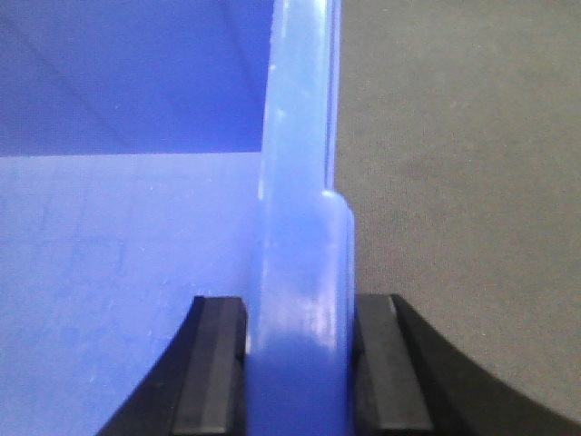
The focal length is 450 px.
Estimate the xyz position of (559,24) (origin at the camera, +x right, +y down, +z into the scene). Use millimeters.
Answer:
(405, -275, 691)

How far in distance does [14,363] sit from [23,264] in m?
0.063

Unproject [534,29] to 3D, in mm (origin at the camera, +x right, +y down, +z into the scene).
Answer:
(364, -266, 688)

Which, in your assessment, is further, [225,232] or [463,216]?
[463,216]

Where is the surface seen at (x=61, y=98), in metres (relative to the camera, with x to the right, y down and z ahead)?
(-0.139, -0.064, 0.270)

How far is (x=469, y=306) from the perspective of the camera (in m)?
0.433

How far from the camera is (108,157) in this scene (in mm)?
328

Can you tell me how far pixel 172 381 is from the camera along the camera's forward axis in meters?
0.081

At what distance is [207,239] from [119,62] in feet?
0.391

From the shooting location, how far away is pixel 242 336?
9.4 cm

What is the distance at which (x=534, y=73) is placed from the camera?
0.631m

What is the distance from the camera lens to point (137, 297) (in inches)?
11.19

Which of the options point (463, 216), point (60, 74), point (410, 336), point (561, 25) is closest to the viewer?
point (410, 336)

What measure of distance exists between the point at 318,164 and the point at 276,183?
0.034ft

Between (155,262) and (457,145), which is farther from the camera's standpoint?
(457,145)

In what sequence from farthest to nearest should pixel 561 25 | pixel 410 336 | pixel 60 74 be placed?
pixel 561 25, pixel 60 74, pixel 410 336

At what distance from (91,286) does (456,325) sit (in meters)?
0.318

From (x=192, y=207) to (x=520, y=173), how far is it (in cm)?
39.9

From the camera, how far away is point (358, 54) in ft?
2.227

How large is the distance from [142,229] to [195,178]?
0.164 feet

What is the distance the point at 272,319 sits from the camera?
0.301 feet

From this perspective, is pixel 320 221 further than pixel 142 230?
No

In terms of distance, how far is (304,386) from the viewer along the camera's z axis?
0.299ft
